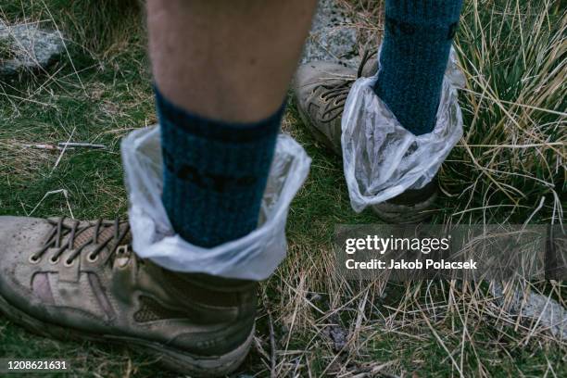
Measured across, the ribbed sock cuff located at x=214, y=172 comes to 113 mm.
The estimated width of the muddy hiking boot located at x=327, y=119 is 132 mm.
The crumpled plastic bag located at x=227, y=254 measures 150 mm across.
